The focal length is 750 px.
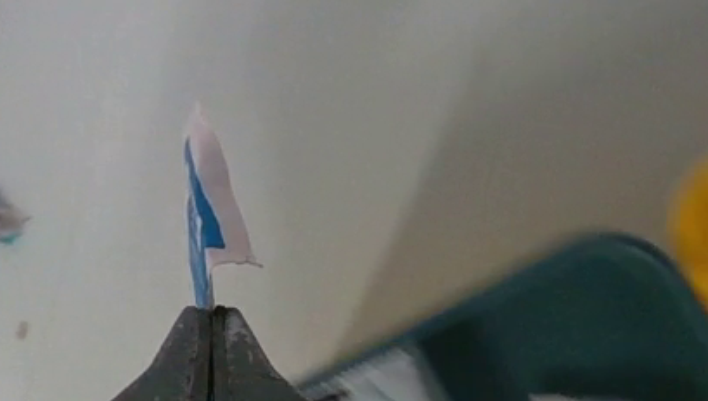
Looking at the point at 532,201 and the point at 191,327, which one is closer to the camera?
the point at 191,327

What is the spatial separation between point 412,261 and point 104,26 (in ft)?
0.72

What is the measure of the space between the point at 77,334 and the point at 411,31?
24.1cm

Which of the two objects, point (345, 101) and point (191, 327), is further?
point (345, 101)

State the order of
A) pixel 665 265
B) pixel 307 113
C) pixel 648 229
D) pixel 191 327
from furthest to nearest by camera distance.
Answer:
pixel 307 113 → pixel 648 229 → pixel 665 265 → pixel 191 327

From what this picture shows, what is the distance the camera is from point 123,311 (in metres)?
0.39

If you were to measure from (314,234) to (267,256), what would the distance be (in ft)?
0.09

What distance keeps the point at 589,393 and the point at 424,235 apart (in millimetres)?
134

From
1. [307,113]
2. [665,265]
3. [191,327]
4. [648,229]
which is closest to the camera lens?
[191,327]

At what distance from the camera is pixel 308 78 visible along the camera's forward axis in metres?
0.39

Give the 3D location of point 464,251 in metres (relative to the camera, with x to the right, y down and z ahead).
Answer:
(0.051, 0.025, 0.373)

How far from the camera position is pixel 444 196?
37.8 cm

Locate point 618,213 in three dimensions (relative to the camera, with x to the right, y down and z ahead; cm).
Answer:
(11.8, 0.6, 36.7)

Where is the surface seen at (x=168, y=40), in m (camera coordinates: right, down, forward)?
(-0.104, -0.090, 0.408)

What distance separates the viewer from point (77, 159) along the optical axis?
40.7 centimetres

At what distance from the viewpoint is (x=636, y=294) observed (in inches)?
10.02

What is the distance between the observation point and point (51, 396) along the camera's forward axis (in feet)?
1.28

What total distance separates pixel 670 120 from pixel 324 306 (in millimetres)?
180

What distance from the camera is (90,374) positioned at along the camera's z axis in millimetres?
390

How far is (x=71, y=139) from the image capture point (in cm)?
40.9

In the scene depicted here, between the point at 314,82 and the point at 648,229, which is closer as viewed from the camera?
the point at 648,229

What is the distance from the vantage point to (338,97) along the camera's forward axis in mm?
391

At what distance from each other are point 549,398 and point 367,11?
22.0 centimetres
